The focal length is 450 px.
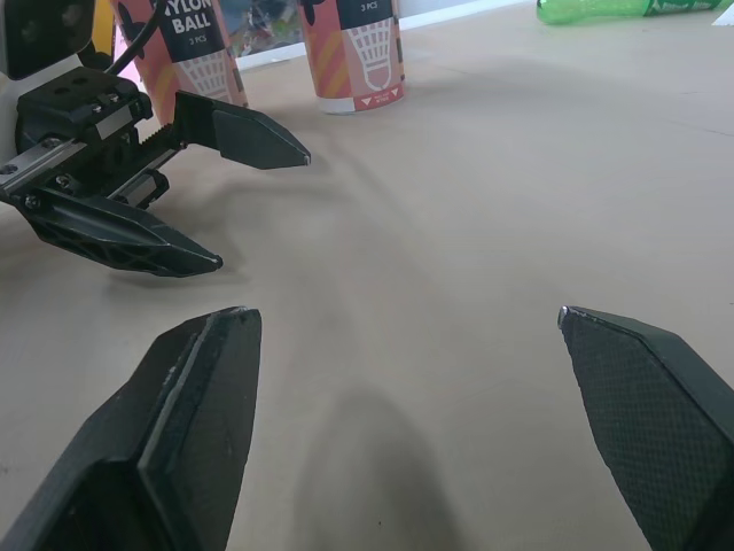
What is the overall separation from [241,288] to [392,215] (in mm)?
70

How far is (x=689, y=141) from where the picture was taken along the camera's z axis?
20.3 cm

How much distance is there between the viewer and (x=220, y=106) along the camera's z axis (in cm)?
20.8

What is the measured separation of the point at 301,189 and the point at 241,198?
0.102 feet

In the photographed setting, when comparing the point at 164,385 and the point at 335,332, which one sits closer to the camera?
the point at 164,385

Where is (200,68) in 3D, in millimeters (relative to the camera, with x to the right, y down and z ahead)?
(-115, -142, 302)

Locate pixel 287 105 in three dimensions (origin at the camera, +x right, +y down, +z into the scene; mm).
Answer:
(-66, -138, 358)

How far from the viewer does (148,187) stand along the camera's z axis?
217mm

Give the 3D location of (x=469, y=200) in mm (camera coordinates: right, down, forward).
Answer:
(43, -33, 190)

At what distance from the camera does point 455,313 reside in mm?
136

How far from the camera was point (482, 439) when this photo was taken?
3.99 inches

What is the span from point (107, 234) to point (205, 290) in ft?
0.131

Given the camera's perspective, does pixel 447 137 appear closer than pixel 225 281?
No

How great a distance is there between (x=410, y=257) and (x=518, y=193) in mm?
61

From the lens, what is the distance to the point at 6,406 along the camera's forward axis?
13.2 centimetres

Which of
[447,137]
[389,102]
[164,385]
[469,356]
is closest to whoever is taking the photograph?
[164,385]

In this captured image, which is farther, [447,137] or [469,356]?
[447,137]

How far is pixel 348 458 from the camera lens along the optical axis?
105mm

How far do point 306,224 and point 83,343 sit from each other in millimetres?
95

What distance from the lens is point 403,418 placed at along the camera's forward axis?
110mm

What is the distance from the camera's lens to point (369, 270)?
6.34 inches

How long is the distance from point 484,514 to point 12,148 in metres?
0.219

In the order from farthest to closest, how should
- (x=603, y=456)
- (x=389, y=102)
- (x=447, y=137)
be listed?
(x=389, y=102) > (x=447, y=137) > (x=603, y=456)
